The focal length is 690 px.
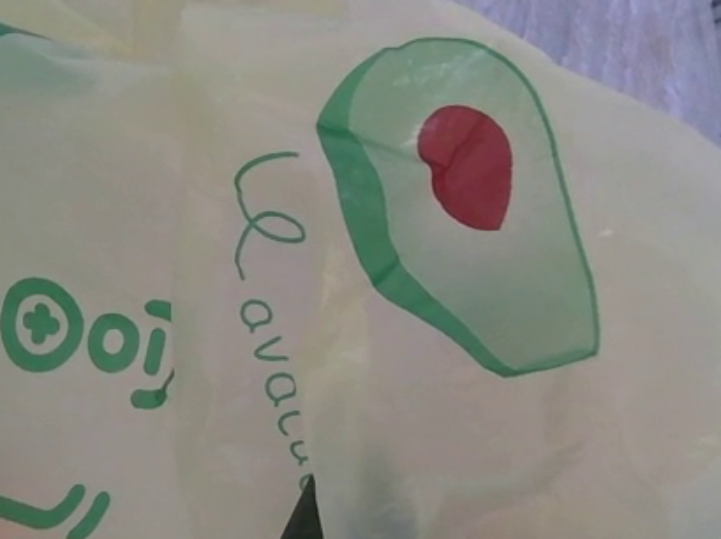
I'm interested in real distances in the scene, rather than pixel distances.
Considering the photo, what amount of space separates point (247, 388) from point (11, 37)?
0.13m

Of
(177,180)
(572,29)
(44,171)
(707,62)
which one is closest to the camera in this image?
(44,171)

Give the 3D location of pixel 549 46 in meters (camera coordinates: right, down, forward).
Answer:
(0.132, -0.156, 0.485)

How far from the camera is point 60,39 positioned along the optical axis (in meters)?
0.22

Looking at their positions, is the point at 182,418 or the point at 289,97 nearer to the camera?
the point at 182,418

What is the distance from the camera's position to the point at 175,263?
0.756 ft

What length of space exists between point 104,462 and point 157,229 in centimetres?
7.6

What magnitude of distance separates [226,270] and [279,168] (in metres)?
0.04

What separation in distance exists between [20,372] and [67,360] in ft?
0.05

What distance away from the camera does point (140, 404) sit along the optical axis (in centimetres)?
21.8

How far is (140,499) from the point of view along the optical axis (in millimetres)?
211

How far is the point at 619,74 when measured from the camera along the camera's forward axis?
556 millimetres

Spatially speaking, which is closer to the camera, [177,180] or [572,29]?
[177,180]

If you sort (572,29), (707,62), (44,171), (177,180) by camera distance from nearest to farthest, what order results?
(44,171) → (177,180) → (572,29) → (707,62)

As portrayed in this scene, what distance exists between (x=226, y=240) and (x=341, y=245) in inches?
1.58

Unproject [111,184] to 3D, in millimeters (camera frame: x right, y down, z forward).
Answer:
(-81, -28, 223)

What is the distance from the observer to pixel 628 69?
0.57 meters

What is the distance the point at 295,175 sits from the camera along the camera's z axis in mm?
246

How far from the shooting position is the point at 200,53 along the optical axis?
246 millimetres

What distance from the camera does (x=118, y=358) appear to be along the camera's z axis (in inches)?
8.54

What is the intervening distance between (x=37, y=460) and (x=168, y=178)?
0.322ft

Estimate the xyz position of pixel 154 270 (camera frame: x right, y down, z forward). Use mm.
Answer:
(-69, 0, 227)

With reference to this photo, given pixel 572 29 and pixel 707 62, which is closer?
pixel 572 29
